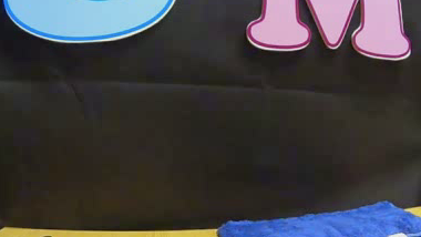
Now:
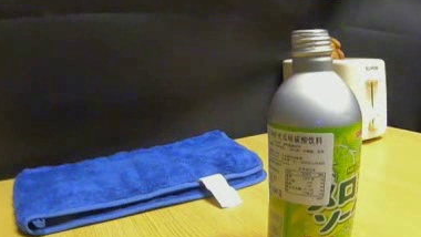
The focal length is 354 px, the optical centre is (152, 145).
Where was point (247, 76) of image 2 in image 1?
[407, 154]
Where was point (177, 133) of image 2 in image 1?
[349, 202]
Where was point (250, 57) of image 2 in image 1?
[411, 136]
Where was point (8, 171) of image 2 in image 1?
[196, 223]
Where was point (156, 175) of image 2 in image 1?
[353, 232]
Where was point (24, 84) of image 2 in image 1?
[240, 144]
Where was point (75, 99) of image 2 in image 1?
[279, 162]
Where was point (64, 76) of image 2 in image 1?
[274, 141]
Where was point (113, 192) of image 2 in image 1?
out of view
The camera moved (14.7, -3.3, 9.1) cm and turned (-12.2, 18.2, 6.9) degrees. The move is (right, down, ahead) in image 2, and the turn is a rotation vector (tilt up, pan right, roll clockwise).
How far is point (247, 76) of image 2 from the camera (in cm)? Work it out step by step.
Match in image 1: (407, 154)
Lens distortion: too large to triangulate
Depth ≈ 67.2 cm
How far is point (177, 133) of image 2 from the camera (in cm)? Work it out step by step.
Match in image 1: (349, 202)
Lens distortion: too large to triangulate
Depth ≈ 66.2 cm
